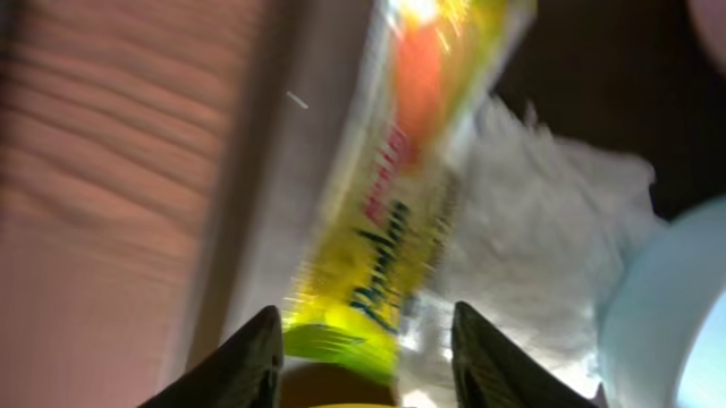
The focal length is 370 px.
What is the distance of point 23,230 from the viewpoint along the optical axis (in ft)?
0.524

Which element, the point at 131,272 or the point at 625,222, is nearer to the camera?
the point at 625,222

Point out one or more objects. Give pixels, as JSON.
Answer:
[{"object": "tissue", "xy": [533, 227]}]

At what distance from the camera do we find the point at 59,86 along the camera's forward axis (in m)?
0.157

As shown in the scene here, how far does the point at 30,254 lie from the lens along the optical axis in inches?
6.27

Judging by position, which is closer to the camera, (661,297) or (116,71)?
(661,297)

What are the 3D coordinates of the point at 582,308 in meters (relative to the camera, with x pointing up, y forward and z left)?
(-0.033, 0.114, -0.070)

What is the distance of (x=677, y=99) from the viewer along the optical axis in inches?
4.58

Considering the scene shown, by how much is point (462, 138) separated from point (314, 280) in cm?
6.3

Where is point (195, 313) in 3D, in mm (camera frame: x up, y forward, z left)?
(-44, 146, 66)

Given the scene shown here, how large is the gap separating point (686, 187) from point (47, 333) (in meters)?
0.251

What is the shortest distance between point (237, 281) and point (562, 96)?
13.4cm

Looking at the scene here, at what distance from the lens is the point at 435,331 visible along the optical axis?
0.392 feet

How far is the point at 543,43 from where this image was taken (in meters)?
0.122

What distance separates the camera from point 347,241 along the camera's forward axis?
0.122 meters

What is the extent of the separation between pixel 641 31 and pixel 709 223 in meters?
0.065

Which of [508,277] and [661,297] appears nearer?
[661,297]

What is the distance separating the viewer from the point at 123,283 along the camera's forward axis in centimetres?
15.2
